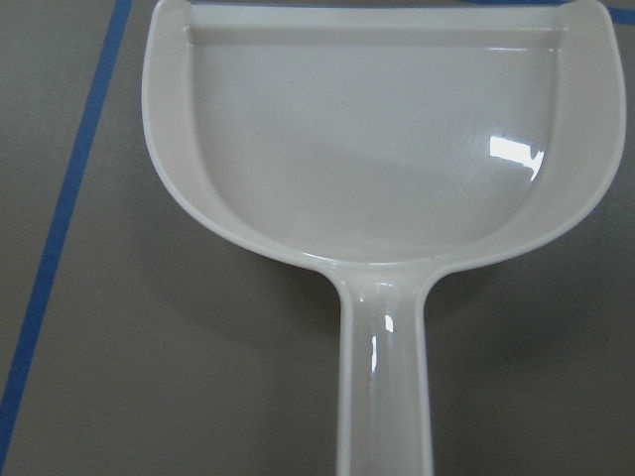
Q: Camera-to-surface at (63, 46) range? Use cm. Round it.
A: 27 centimetres.
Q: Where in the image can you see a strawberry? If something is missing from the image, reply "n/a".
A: n/a
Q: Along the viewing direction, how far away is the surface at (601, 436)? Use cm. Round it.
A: 22 centimetres.
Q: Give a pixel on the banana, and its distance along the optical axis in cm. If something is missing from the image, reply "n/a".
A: n/a
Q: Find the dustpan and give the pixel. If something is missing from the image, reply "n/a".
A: (377, 149)
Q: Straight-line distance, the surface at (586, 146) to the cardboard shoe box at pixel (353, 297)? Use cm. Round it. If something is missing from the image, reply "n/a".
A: n/a
